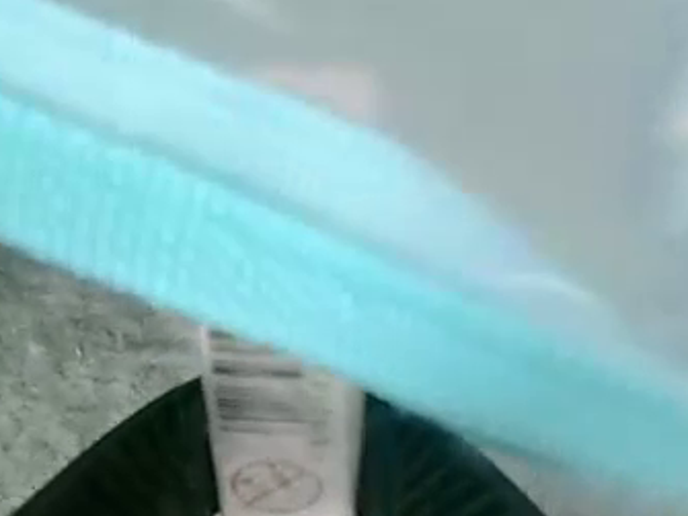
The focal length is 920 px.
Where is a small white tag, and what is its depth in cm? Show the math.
Position in the image: (272, 467)
Opposite edges: (210, 440), (360, 440)
Span in the image = 360 - 210 = 150 px
Actual span ≈ 1.8 cm
Distance = focal length × actual span / span in the image = 920 × 1.8 / 150 = 11.0 cm
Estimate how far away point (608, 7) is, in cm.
14.9
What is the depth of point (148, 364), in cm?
21.4
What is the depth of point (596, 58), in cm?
15.0
